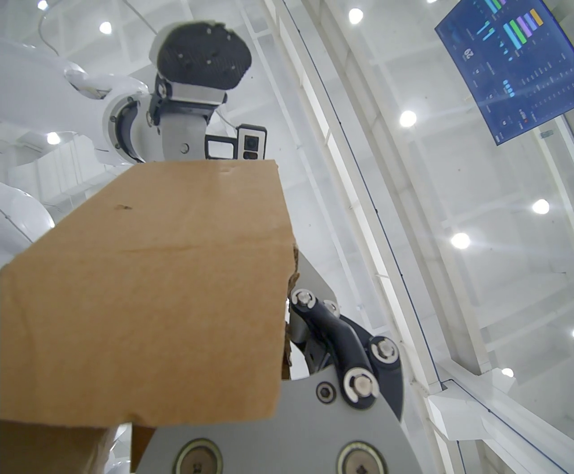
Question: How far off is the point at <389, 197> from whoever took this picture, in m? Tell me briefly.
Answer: Roughly 4.28m from the viewpoint.

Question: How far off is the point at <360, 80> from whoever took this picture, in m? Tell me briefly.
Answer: Roughly 4.10m from the viewpoint.

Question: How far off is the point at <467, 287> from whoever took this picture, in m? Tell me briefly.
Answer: Roughly 3.94m from the viewpoint.

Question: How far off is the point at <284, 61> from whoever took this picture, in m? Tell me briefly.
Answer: Roughly 4.80m from the viewpoint.

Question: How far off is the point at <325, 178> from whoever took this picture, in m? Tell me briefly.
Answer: Roughly 4.75m from the viewpoint.

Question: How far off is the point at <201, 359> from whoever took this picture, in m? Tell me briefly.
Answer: Roughly 0.04m from the viewpoint.

